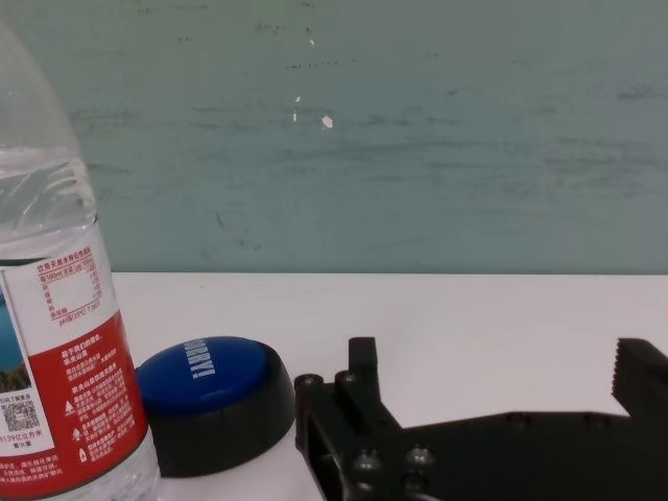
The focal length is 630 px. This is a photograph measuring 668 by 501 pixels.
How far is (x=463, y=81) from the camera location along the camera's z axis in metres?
0.45

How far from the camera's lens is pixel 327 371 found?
37.3 centimetres

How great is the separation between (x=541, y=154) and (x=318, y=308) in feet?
0.63

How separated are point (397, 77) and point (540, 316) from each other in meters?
0.20

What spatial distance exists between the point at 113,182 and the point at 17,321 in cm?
37.4

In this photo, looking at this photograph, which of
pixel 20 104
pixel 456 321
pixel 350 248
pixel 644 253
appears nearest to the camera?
pixel 20 104

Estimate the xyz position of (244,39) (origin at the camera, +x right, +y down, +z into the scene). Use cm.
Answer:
(-7.4, -16.5, 47.8)

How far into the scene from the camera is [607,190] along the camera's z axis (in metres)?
0.45

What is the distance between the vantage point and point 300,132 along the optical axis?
1.614 feet

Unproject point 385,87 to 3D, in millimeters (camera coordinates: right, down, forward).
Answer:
(31, -125, 462)

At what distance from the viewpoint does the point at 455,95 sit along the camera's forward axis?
45.1 cm

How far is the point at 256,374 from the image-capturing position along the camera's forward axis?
30.3 cm

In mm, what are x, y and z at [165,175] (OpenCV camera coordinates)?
(-151, -71, 538)

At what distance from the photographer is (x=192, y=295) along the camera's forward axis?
0.51 m

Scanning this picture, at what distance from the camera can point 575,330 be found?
0.39 metres

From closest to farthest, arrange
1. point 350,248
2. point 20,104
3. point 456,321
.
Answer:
point 20,104
point 456,321
point 350,248

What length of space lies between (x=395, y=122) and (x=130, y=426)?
1.001 feet

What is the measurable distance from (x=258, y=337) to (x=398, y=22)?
239 millimetres

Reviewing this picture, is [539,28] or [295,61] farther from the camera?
[295,61]

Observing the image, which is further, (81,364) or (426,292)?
(426,292)

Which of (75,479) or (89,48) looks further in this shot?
(89,48)

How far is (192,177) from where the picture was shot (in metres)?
0.53

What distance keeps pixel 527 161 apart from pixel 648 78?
91 mm
